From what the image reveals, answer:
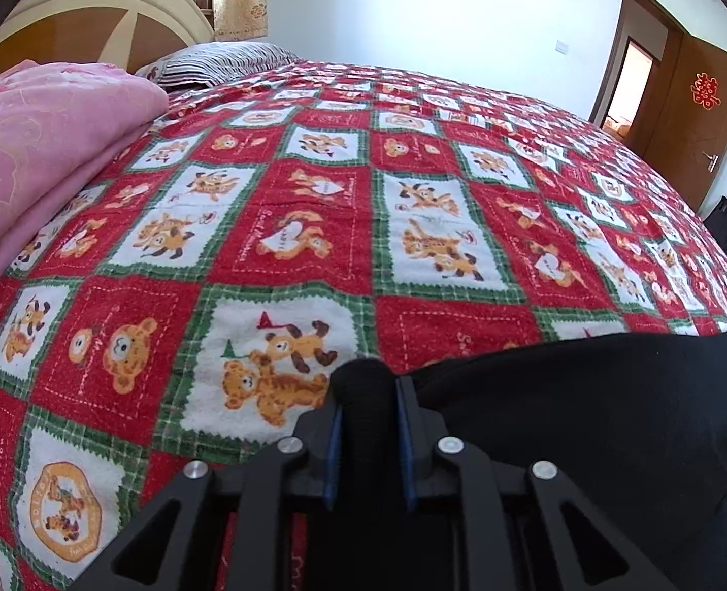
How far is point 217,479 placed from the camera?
63 millimetres

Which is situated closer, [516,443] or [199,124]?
[516,443]

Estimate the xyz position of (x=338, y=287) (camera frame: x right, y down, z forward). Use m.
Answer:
(-0.012, -0.004, 0.150)

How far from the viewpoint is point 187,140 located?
0.27m

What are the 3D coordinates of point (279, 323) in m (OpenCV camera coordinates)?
(-0.036, 0.012, 0.132)

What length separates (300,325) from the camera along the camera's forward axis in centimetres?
13.2

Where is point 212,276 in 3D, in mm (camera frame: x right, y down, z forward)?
(-77, -10, 146)

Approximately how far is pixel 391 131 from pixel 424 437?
0.33 meters

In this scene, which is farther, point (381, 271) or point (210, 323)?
point (381, 271)

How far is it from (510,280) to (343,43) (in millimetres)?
1878

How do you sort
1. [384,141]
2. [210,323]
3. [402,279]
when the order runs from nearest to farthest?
[210,323] < [402,279] < [384,141]

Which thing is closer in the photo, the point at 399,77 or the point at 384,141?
the point at 384,141

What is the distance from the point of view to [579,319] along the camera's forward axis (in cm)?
15.4

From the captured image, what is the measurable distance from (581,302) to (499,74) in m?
1.99

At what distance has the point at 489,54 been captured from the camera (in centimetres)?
133.3

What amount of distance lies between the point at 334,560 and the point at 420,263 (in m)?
0.15

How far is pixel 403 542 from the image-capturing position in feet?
0.25

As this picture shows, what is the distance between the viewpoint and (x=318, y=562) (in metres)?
0.07

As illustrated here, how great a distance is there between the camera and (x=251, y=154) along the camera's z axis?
0.25 m

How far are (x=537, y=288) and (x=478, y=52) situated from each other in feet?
6.40

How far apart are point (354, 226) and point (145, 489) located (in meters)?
0.17

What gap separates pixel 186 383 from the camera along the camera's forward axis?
10.6 cm

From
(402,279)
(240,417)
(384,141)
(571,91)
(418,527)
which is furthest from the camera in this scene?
(571,91)
